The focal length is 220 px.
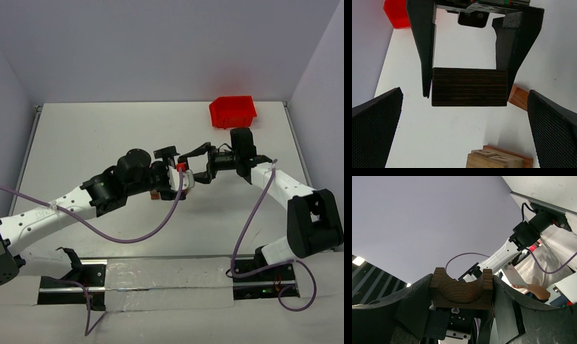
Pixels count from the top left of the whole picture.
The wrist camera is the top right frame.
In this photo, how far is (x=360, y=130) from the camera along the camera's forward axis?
0.327 feet

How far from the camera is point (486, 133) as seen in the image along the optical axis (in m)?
0.416

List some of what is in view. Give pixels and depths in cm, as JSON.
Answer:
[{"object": "tower", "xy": [496, 167], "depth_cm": 29.8}, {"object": "dark arch block", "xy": [470, 87], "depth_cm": 17.0}]

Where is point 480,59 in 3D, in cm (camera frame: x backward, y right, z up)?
(-45.6, 3.3, 5.2)

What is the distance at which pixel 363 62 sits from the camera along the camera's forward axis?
0.612 meters

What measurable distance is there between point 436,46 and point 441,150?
0.246 m

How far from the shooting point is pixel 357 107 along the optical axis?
0.361 ft

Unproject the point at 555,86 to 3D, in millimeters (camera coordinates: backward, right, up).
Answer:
(-356, 152, -4)

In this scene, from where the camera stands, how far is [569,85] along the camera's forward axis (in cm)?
34.4

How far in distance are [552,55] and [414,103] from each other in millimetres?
342

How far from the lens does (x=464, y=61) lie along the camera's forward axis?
0.481m

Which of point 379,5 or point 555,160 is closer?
point 555,160

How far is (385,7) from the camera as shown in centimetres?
57.2

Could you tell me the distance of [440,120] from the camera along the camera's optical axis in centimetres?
48.9

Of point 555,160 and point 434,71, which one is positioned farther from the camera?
point 434,71

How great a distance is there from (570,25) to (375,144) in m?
0.358

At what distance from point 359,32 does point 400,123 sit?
0.898 ft

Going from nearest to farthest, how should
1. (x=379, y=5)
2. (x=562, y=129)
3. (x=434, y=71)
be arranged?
1. (x=562, y=129)
2. (x=434, y=71)
3. (x=379, y=5)
